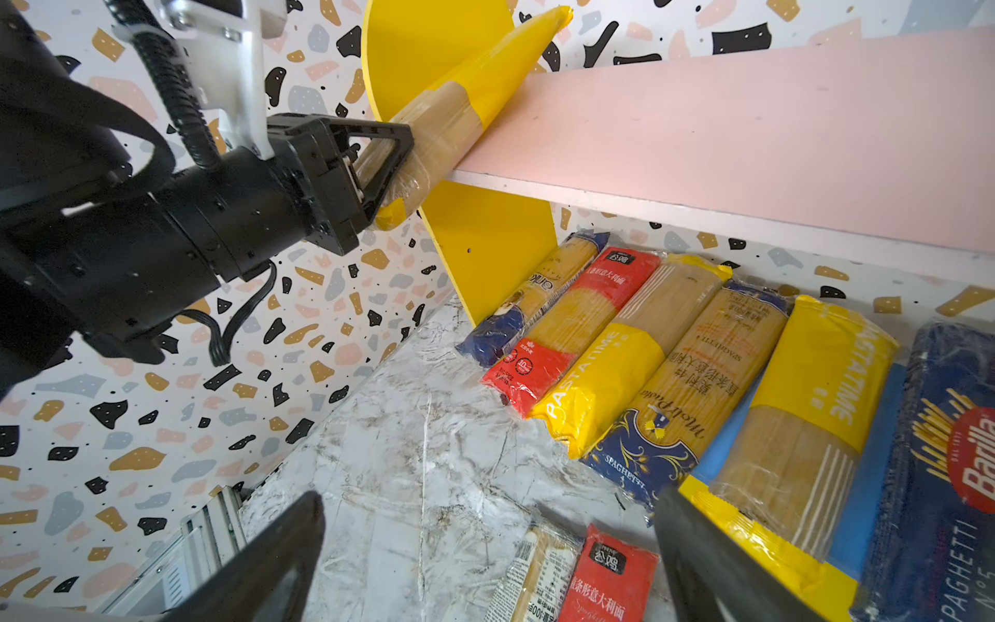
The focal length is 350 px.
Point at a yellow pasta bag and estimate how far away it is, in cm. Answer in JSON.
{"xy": [582, 407], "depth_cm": 36.5}
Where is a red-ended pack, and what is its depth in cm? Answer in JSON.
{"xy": [613, 575], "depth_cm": 38.0}
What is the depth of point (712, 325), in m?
0.389
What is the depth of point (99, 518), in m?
0.554
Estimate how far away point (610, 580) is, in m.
0.378
